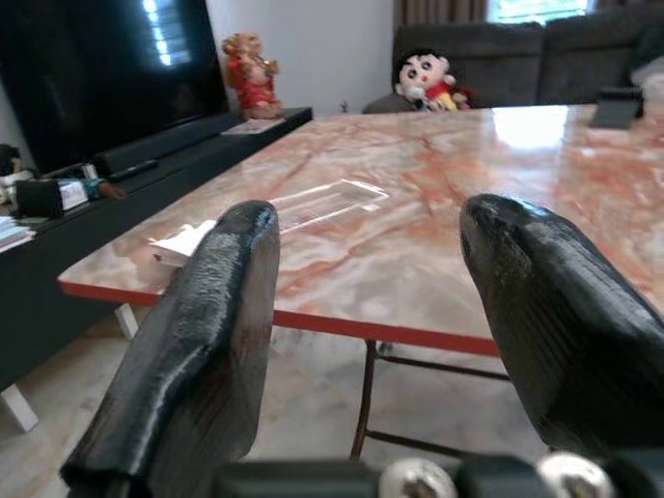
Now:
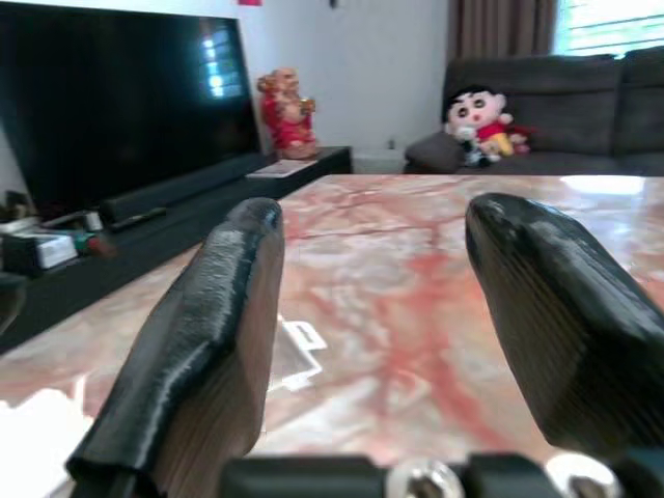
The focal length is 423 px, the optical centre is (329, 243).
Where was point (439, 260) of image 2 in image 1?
[435, 157]
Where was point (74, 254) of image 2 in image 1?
[85, 198]
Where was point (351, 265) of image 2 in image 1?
[372, 163]
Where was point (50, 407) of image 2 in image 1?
hidden
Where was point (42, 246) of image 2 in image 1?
[60, 189]
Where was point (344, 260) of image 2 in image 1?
[366, 162]
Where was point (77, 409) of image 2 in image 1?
hidden
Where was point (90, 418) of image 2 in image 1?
hidden
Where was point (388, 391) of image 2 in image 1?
[430, 210]
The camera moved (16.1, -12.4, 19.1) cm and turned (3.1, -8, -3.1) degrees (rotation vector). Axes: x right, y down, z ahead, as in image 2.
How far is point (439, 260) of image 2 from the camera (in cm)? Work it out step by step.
In image 1: (435, 157)
Lens distortion: small
Corrected for the turn = (435, 157) rotated by (-3.1, 8, 3.1) degrees = (503, 185)
Parallax in y = 185 - 260 = -75 px
Pixels from centre = 185 - 243 = -58 px
Depth = (focal length · move down - pixels from centre · move ahead) / parallax = (423 · (-12.4) - (-58) · 19.1) / (-75) = (-5245.2 - (-1107.8)) / (-75) = -4137.4 / (-75) = 55.2 cm
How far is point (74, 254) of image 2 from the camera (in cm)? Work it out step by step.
In image 1: (85, 198)
Lens distortion: small
Corrected for the turn = (85, 198) rotated by (-3.1, 8, 3.1) degrees = (161, 213)
Parallax in x = 161 - 74 = 87 px
Pixels from centre = 161 - 329 = -168 px
Depth = (focal length · move right - pixels from centre · move ahead) / parallax = (423 · 16.1 - (-168) · 19.1) / 87 = (6810.3 - (-3208.8)) / 87 = 10019.1 / 87 = 115.2 cm
